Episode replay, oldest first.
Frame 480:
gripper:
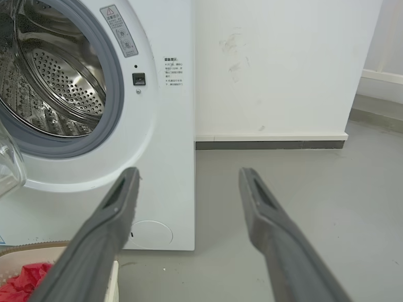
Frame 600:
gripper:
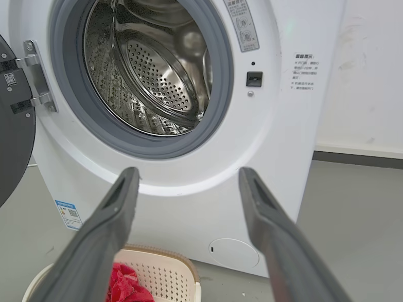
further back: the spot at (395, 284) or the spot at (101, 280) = spot at (395, 284)
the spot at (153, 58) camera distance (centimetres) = 78.8
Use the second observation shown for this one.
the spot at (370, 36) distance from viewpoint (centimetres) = 80.2
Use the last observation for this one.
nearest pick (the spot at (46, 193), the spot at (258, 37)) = spot at (258, 37)
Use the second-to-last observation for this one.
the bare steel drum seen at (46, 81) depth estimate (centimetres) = 80.7
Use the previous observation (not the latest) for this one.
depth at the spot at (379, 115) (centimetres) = 141.2
